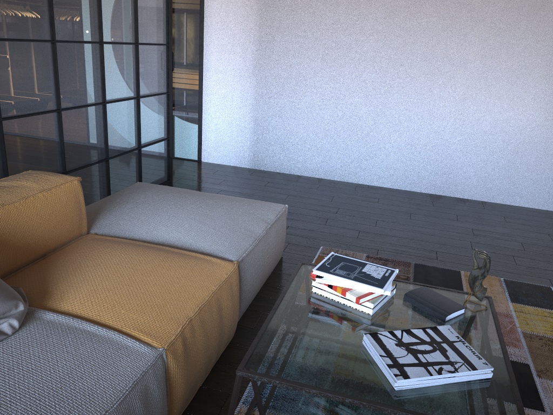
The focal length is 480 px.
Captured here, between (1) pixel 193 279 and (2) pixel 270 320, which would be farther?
(1) pixel 193 279

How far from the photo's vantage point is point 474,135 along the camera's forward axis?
4.34 m

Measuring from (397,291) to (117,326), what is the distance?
3.33ft

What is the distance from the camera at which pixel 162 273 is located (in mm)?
1838

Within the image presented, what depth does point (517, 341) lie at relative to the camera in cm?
228

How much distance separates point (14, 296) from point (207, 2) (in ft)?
12.9

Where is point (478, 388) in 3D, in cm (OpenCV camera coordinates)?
(56, 49, 132)

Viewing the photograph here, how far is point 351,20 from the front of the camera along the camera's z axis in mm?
4336

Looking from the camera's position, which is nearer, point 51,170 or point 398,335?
point 398,335

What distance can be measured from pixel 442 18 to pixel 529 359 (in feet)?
10.1

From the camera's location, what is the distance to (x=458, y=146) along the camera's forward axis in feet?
14.5

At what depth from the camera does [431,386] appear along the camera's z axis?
132cm

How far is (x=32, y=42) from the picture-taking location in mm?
2500

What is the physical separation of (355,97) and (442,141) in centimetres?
91

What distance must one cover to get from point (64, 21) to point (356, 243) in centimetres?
225

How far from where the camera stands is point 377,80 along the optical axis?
4.43m

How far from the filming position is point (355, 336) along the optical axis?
152 centimetres

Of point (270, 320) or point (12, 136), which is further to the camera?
point (12, 136)

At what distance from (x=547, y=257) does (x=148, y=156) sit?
3.03m

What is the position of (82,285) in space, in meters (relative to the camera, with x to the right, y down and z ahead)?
(-0.69, 0.26, 1.69)

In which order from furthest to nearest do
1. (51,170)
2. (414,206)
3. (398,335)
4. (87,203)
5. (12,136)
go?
1. (414,206)
2. (87,203)
3. (51,170)
4. (12,136)
5. (398,335)

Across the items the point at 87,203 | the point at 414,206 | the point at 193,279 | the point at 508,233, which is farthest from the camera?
the point at 414,206

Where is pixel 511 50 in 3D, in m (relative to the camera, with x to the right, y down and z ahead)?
(1.99, -1.36, 4.06)
